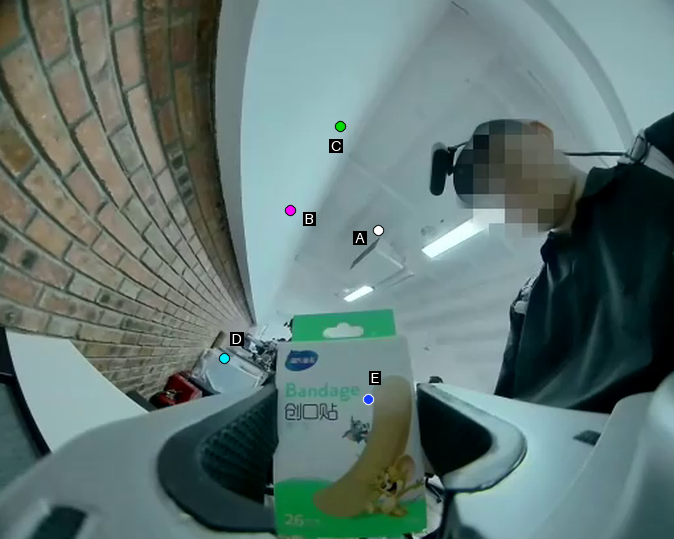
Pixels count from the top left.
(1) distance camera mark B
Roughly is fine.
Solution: Approximately 1.4 m
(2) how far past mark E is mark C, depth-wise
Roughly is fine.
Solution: Approximately 1.1 m
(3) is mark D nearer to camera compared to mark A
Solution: Yes
